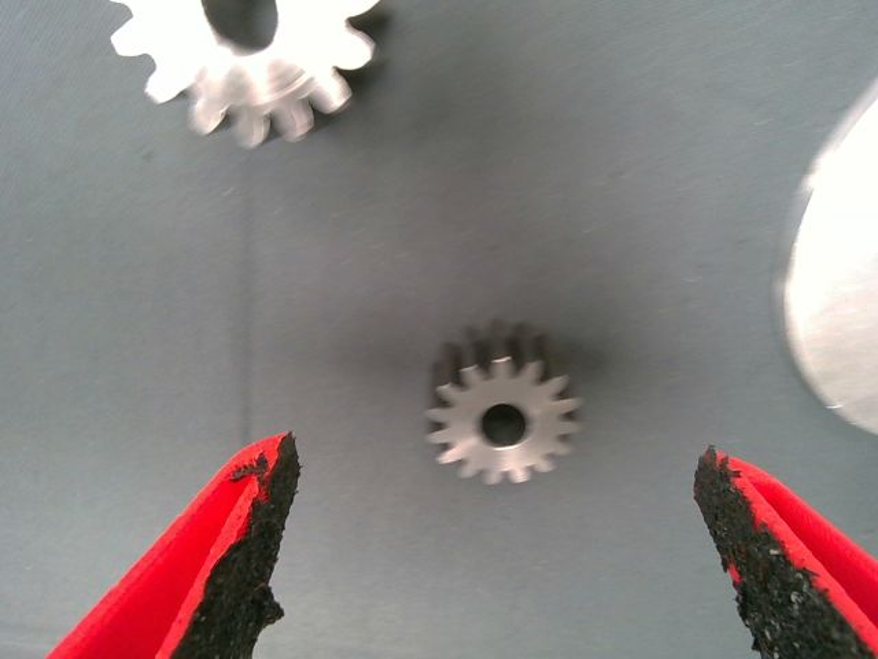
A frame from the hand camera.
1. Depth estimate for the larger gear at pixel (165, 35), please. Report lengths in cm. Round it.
Somewhere near 10 cm.
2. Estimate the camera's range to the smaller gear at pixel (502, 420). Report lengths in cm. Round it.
Looks like 16 cm.
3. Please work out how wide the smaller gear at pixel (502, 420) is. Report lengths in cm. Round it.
Probably around 4 cm.
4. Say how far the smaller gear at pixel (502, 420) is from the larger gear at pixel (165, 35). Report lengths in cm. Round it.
About 12 cm.
